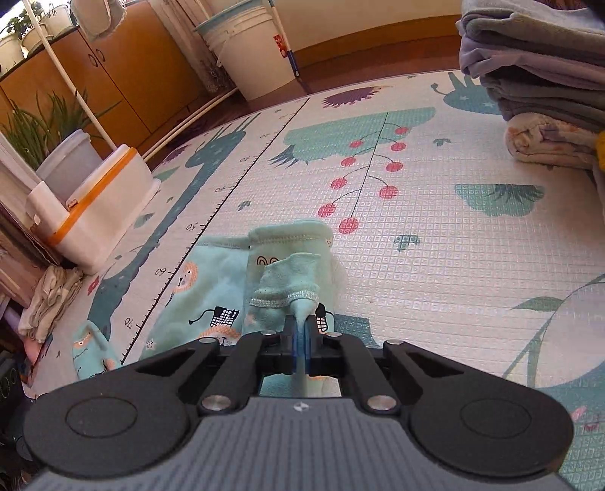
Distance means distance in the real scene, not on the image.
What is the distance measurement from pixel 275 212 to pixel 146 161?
103.6 centimetres

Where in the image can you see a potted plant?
(41, 128)

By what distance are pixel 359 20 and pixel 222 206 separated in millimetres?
1155

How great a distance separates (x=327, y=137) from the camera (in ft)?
1.608

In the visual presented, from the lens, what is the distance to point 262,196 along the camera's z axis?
441 millimetres

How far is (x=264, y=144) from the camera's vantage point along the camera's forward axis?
0.603 metres

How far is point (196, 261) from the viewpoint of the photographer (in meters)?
0.353

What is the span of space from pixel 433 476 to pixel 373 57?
1.171 meters

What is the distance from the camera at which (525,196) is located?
220mm

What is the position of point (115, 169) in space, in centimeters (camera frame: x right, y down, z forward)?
(-51.8, -24.0, 64.8)

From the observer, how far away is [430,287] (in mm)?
219

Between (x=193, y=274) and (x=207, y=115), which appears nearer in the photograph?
(x=193, y=274)

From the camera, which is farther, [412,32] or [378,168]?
[412,32]

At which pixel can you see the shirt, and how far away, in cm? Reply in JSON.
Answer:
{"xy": [212, 286], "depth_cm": 33.0}

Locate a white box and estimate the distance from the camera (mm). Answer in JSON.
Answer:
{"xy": [101, 211], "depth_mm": 626}

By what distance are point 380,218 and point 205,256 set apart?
222mm

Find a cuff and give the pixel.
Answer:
[287,295]

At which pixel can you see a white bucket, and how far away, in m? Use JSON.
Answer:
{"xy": [253, 49], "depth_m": 0.952}

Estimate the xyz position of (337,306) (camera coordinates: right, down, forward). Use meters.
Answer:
(0.035, 0.047, 0.248)

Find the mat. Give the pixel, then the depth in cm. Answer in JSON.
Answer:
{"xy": [434, 246], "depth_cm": 24.2}

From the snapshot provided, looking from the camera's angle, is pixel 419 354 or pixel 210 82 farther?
pixel 210 82

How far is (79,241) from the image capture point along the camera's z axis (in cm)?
57.3

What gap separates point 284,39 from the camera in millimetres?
992
